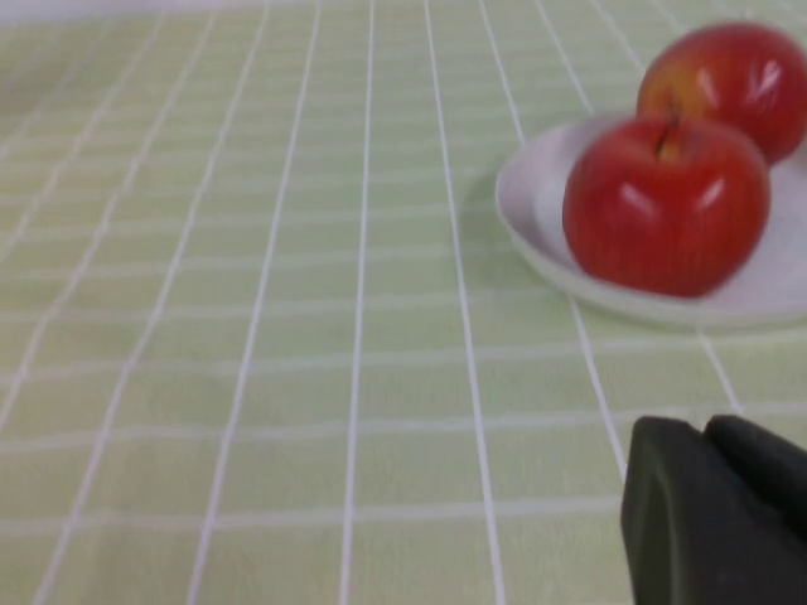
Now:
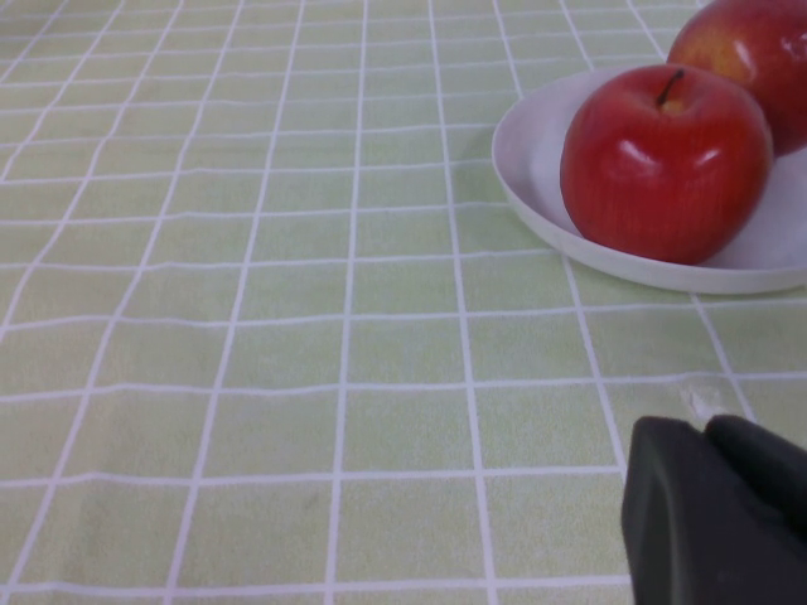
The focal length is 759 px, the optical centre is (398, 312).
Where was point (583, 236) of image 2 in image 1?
[588, 276]
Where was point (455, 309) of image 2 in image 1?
[463, 348]
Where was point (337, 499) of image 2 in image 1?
[349, 538]
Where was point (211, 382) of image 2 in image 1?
[223, 424]
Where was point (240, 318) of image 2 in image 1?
[251, 362]
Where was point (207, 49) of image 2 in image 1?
[218, 105]
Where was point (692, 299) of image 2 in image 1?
[698, 334]
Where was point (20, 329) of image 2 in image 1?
[37, 376]
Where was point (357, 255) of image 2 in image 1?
[365, 298]
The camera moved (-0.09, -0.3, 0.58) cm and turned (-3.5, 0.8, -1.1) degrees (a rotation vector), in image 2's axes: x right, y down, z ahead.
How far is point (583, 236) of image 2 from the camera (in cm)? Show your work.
In image 1: (588, 276)
Lens distortion: small
Corrected for the turn = (588, 276) rotated by (3.5, -0.8, 1.1) degrees = (579, 233)
Shift in x = 579 − 583 = -4 px, too small to triangulate
Estimated depth ≈ 32.6 cm
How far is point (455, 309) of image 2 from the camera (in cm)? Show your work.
In image 1: (463, 348)
Lens distortion: small
Corrected for the turn = (463, 348) rotated by (3.5, -0.8, 1.1) degrees = (452, 303)
Shift in y = 303 − 309 = -6 px, too small to triangulate
Estimated depth ≈ 32.0 cm
